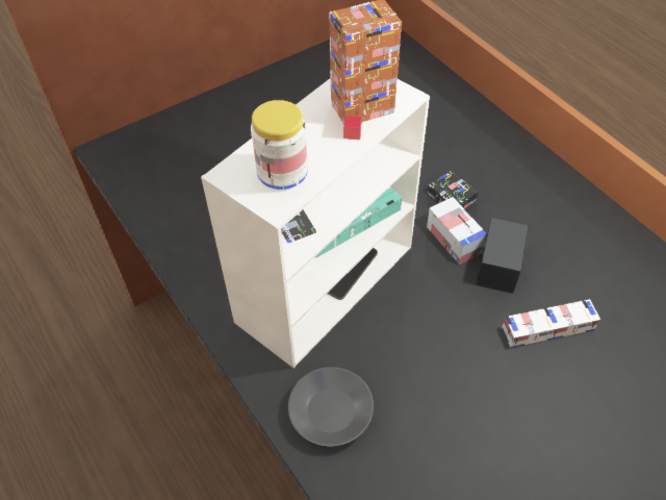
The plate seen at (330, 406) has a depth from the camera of 1.30 m.
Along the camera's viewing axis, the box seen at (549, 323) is 1.36 m out.
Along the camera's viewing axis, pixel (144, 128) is 1.76 m out.
